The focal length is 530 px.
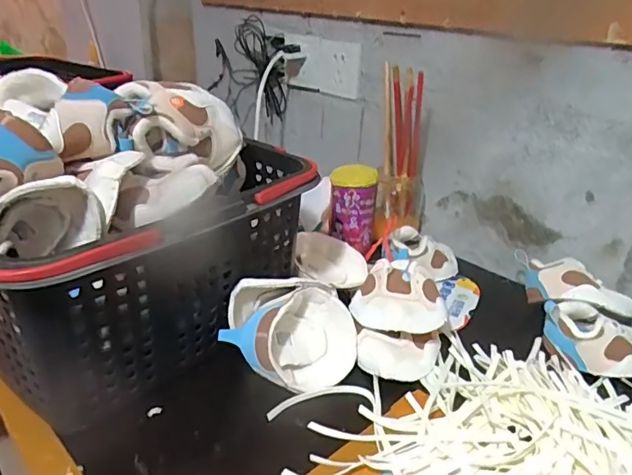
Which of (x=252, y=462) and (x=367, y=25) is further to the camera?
(x=367, y=25)

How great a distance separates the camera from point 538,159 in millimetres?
674

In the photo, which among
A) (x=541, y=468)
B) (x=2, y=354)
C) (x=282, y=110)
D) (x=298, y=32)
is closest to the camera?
(x=541, y=468)

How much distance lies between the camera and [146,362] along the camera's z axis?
49.3 centimetres

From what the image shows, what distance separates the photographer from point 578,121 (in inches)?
24.85

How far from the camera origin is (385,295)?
56.6 cm

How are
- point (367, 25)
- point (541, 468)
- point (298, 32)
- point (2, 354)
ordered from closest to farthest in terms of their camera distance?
point (541, 468) → point (2, 354) → point (367, 25) → point (298, 32)

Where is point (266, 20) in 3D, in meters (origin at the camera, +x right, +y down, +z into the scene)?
(-0.090, -0.393, 0.954)

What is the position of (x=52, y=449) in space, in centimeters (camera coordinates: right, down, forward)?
(-21.8, 17.6, 43.6)

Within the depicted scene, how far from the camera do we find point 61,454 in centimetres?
43.3

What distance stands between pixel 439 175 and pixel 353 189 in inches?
5.72

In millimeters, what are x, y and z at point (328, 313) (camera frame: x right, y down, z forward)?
(13, 81, 559)

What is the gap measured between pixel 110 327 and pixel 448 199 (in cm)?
52.2

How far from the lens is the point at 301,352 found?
1.781 ft

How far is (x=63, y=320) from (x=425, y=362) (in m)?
0.35

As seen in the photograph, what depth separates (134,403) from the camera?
48.9cm

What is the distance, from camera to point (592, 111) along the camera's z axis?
2.025ft

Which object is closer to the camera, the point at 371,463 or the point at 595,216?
the point at 371,463

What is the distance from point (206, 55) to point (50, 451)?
2.896ft

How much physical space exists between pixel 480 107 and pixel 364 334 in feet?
1.15

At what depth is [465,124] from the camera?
72.0 cm

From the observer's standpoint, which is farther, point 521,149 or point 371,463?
point 521,149

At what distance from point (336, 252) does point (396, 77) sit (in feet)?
0.80
